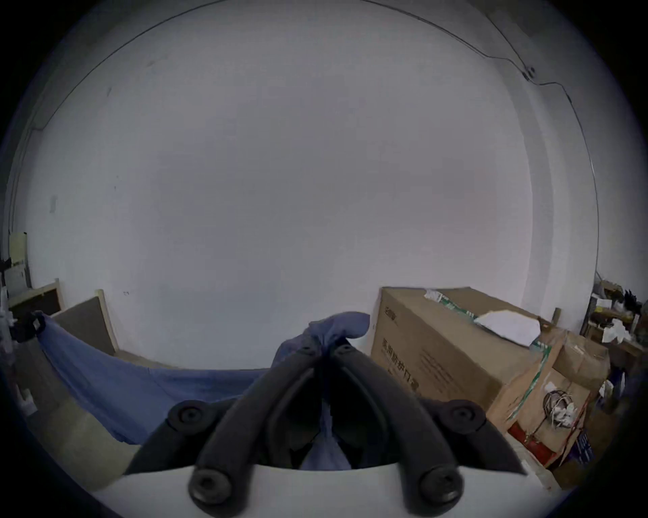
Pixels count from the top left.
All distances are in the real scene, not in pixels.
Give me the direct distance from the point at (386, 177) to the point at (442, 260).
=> Roughly 467 mm.
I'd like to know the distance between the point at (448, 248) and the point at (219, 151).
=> It comes to 1096 mm.
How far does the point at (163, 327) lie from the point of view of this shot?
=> About 669 mm.
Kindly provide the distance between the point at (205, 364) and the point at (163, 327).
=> roughly 271 mm
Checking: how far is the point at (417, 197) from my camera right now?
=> Maybe 734 mm.
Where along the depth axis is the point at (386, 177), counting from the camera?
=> The camera is 706 mm from the point at (386, 177).
